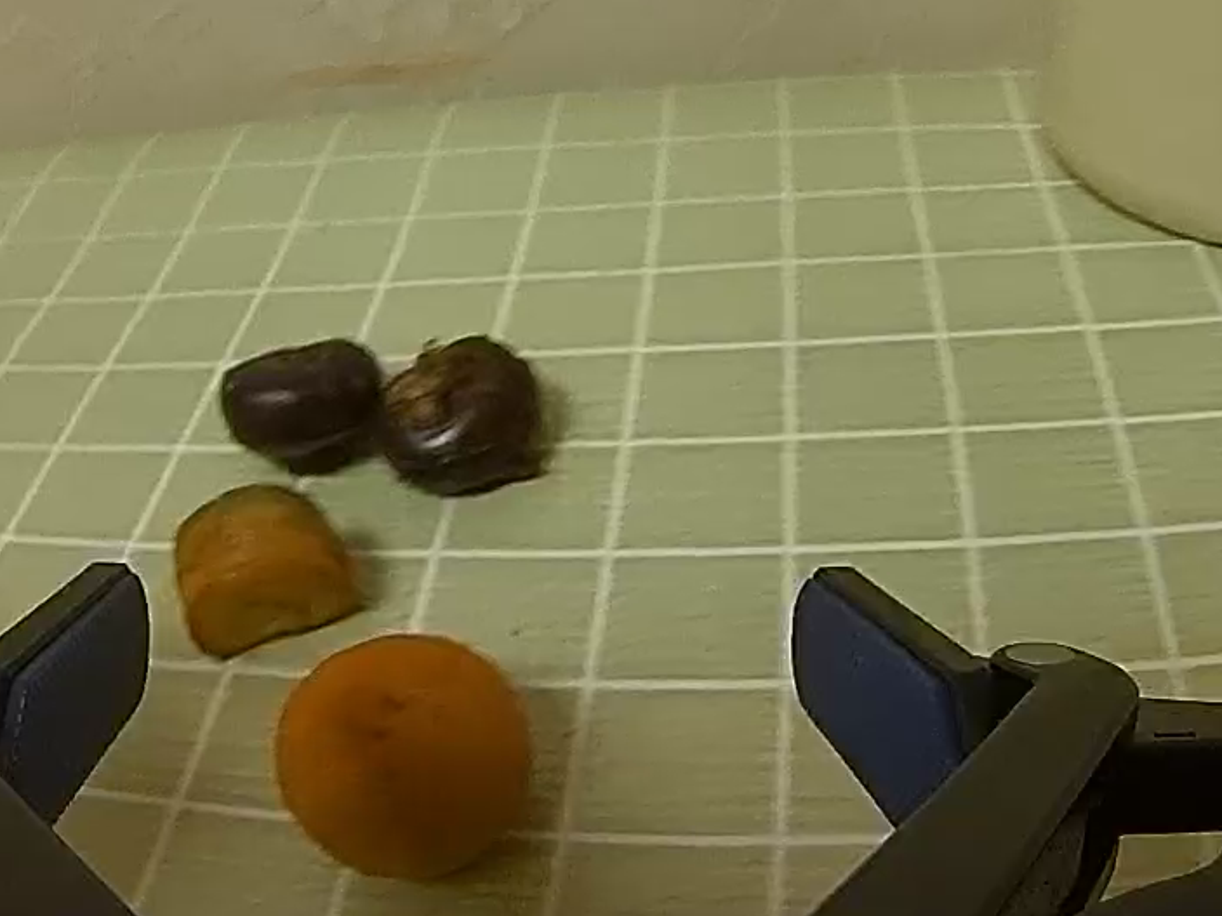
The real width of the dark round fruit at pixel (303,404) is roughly 0.037 m.
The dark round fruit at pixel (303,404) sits 0.296 m from the camera.
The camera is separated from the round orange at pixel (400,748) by 0.202 m.
